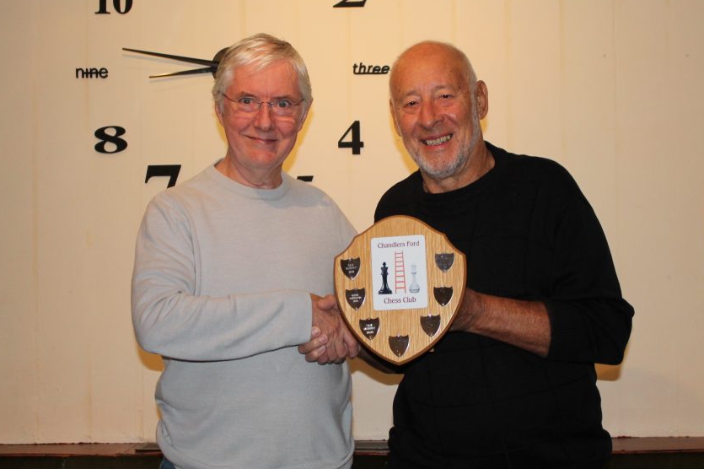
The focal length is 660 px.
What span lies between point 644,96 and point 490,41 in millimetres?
650

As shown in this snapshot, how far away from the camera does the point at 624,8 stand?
2.59 m

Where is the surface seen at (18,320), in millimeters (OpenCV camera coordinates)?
(-1342, 345, 2721)

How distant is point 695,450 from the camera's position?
236 cm

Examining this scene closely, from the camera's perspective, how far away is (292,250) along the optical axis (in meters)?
1.68

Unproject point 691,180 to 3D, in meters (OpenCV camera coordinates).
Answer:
(1.34, -0.21, 2.58)

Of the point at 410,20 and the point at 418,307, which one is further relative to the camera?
the point at 410,20

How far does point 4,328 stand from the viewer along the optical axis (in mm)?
2725

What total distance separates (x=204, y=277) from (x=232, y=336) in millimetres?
208

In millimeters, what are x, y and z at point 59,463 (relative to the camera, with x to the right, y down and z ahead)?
(-1080, 846, 2495)

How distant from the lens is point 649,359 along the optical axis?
2.59 metres

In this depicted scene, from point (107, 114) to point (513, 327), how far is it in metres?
1.95

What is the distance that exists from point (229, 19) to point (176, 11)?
22 centimetres

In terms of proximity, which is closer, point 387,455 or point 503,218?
point 503,218

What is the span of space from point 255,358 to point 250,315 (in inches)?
6.5

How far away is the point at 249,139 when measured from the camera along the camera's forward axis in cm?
168

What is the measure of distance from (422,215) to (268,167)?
0.43 m

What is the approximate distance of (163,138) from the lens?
270 cm

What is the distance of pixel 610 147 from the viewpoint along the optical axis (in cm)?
260

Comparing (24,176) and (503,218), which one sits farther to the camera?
(24,176)

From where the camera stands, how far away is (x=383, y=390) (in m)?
2.67
